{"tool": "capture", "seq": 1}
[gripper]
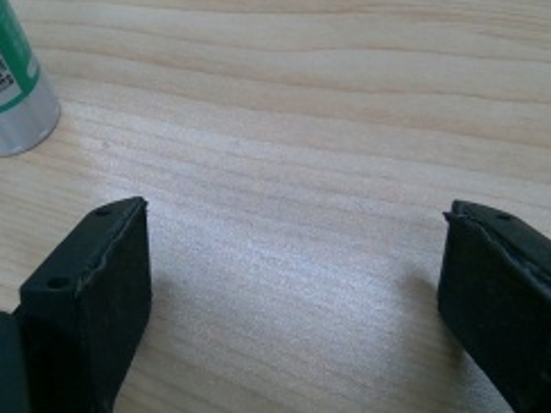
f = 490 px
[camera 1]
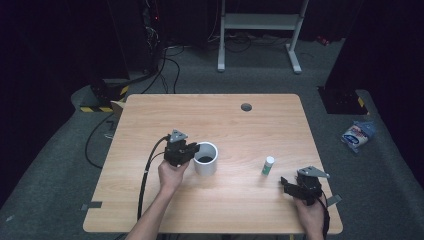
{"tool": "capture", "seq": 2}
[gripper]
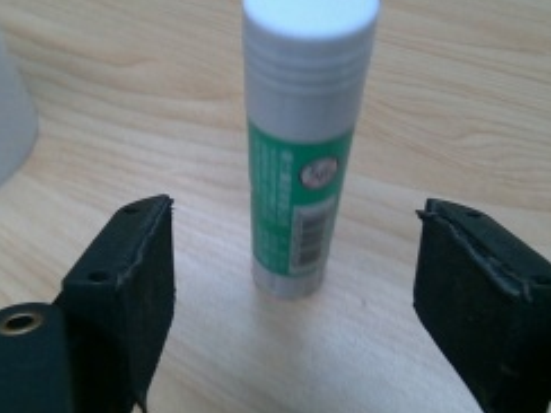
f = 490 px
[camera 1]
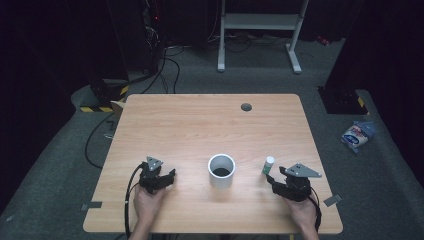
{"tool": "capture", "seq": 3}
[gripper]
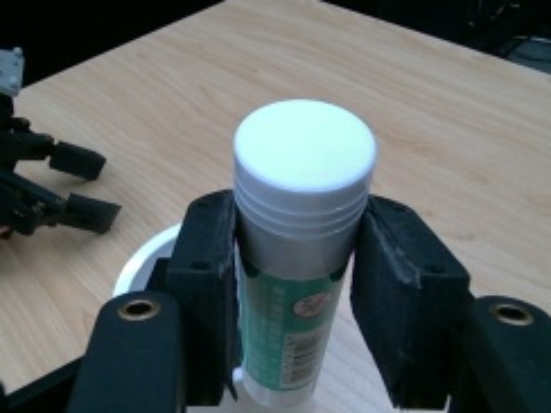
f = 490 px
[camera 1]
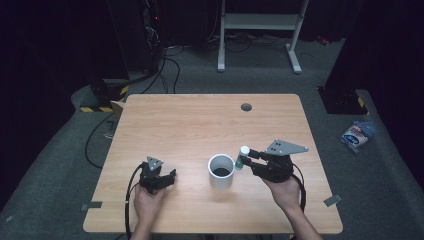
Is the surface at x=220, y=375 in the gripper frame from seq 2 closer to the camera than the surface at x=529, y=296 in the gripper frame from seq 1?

Nope

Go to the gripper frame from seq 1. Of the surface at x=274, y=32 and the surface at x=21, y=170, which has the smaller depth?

The surface at x=21, y=170

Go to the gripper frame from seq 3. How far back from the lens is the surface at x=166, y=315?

Approximately 6.9 centimetres

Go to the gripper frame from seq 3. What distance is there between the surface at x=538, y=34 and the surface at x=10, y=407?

Approximately 220.8 centimetres

